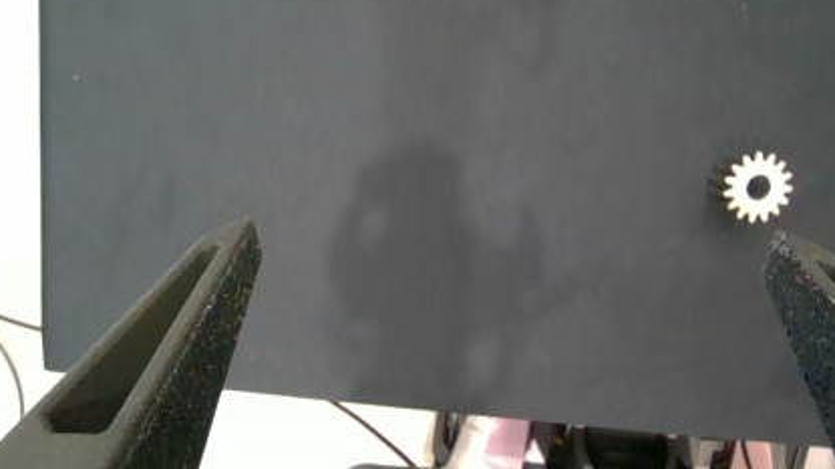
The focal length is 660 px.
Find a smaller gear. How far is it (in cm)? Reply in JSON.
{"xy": [751, 186], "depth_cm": 39.9}
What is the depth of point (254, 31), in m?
0.38
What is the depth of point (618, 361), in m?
0.44
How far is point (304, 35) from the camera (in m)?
0.39
